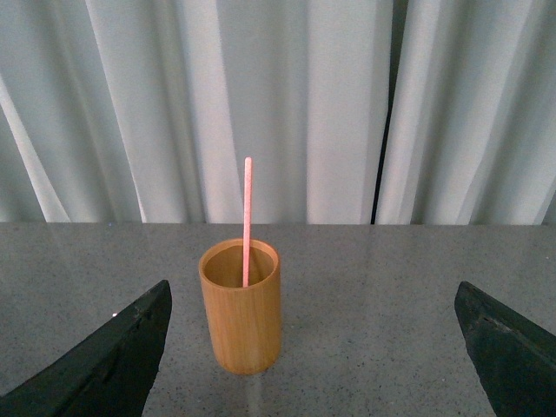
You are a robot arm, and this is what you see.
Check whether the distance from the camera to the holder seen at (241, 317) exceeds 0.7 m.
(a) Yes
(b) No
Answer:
b
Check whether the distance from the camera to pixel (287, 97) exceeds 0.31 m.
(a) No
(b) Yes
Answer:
b
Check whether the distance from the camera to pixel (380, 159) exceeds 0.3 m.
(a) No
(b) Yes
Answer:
b
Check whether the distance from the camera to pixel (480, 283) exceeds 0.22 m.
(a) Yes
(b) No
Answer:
a
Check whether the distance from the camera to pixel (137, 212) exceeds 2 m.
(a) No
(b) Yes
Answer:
a
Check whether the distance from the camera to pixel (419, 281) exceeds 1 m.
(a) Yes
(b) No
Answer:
b
